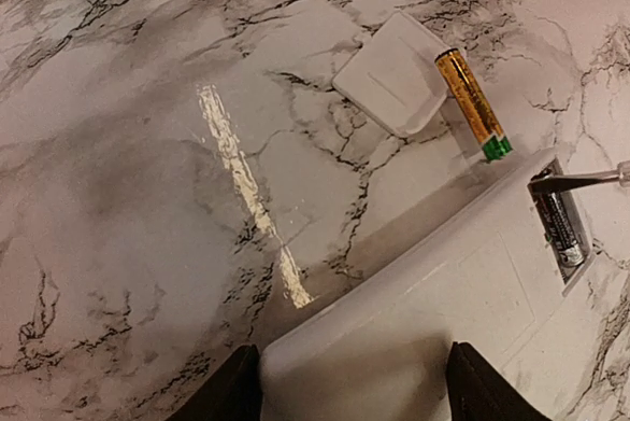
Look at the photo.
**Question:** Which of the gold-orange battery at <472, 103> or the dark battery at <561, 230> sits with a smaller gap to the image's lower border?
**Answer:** the dark battery

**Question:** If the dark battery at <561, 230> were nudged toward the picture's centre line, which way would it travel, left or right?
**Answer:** left

